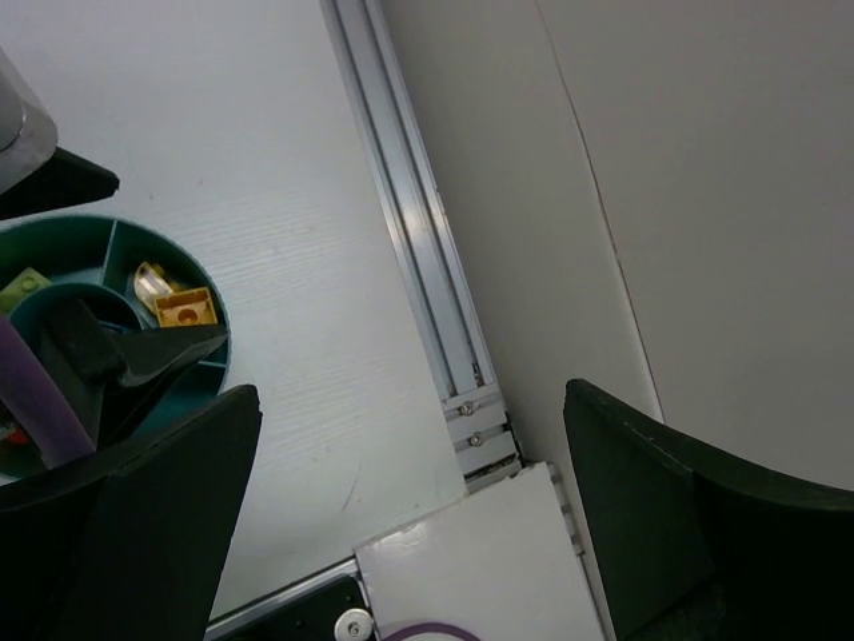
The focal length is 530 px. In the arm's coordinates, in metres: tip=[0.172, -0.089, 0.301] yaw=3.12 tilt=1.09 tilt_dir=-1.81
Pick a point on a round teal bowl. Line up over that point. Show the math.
Round teal bowl: at (90, 257)
Where the gripper would land: (285, 410)
Error right in the picture ≈ -0.132 m
Error up in the picture ≈ 0.096 m
Picture right, in the arm's axes = (cos(yaw), sin(yaw)) = (cos(3.12), sin(3.12)) = (-1.000, 0.022)
Picture up, in the arm's axes = (-sin(yaw), cos(yaw)) = (-0.022, -1.000)
Move = error right * picture right + error up * picture up = -0.132 * (-1.000, 0.022) + 0.096 * (-0.022, -1.000) = (0.130, -0.099) m
Goal = tip + move = (0.172, -0.089) + (0.130, -0.099) = (0.302, -0.188) m
Length of the move = sqrt(0.130^2 + (-0.099)^2) = 0.163 m
Lined up before moving (within 0.02 m)? 0.163 >= 0.02, so no
